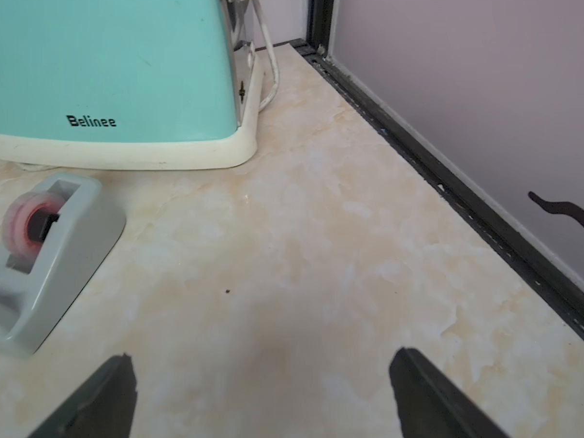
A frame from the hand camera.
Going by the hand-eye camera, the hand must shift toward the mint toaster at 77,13 up.
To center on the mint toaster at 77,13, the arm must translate left.
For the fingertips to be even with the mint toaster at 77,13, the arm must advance 0.20 m.
